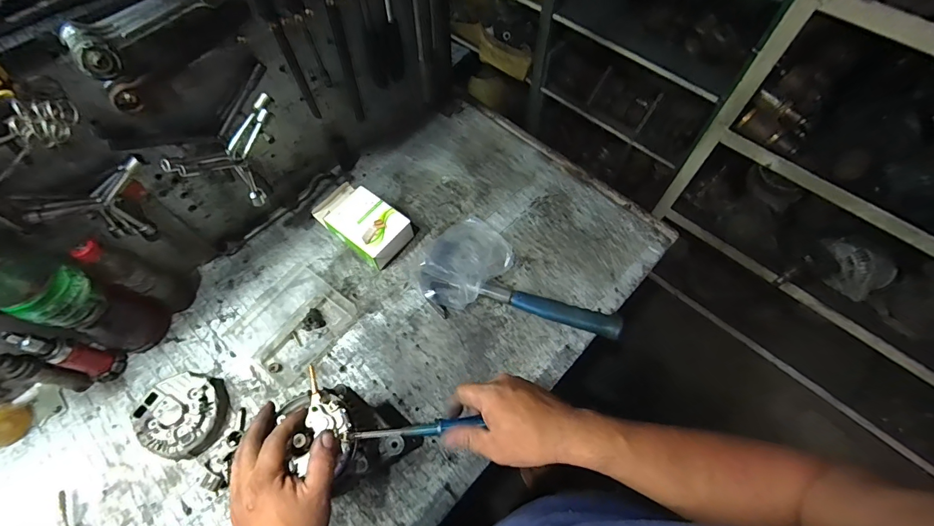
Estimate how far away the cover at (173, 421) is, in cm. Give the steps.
Edges: (131, 414), (226, 414)
True size ≈ 13.8 cm
Apparent size = 226 - 131 = 95 px
Focal length ≈ 410 px
Depth = focal length * true size / apparent size = 410 * 13.8 / 95 = 59.6 cm
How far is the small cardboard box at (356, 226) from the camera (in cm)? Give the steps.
Edges: (332, 193), (400, 251)
True size ≈ 15.9 cm
Apparent size = sqrt((400 - 332)^2 + (251 - 193)^2) = 89 px
Depth = focal length * true size / apparent size = 410 * 15.9 / 89 = 73.2 cm
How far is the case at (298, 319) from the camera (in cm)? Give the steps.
Edges: (240, 361), (324, 280)
True size ≈ 19.1 cm
Apparent size = sqrt((324 - 240)^2 + (361 - 280)^2) = 117 px
Depth = focal length * true size / apparent size = 410 * 19.1 / 117 = 66.9 cm
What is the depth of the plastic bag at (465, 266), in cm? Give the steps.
Edges: (425, 298), (498, 231)
True size ≈ 16.7 cm
Apparent size = sqrt((498 - 425)^2 + (298 - 231)^2) = 99 px
Depth = focal length * true size / apparent size = 410 * 16.7 / 99 = 69.2 cm
